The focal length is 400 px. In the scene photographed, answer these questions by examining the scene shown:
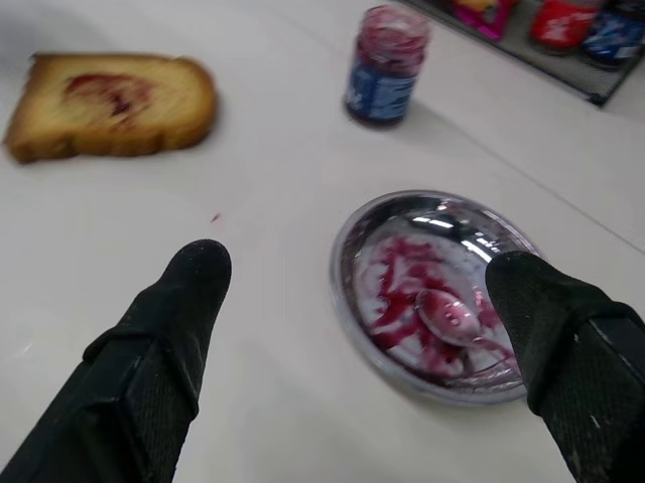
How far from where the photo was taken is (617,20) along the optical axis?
16.58 inches

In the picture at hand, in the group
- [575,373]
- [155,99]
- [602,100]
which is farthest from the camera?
[602,100]

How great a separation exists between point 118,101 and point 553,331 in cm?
30.3

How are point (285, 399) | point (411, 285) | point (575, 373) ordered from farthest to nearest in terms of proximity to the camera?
point (411, 285), point (285, 399), point (575, 373)

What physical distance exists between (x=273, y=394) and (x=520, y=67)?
394mm

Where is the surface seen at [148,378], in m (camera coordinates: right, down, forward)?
(-0.027, 0.021, 0.062)

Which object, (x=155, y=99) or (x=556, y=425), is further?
(x=155, y=99)

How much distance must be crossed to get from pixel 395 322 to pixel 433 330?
22 millimetres

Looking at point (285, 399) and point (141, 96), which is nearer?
point (285, 399)

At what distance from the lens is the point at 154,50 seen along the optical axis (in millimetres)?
345

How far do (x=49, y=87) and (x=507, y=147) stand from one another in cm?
35.3

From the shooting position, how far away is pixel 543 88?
379 mm

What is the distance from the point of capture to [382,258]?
245 millimetres

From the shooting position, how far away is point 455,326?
22.3 cm

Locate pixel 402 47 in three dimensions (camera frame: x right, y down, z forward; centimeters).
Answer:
(6.1, -14.3, 28.6)

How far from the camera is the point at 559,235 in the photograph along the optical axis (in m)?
0.274

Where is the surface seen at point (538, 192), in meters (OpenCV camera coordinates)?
(0.166, -0.039, 0.297)

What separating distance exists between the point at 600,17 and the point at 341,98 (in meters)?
0.326

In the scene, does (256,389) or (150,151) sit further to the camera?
(150,151)

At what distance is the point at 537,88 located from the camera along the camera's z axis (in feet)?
1.241

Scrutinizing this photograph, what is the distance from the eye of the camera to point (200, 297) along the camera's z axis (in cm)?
8.3

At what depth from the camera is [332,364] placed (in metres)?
0.207

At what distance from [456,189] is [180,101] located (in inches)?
8.30
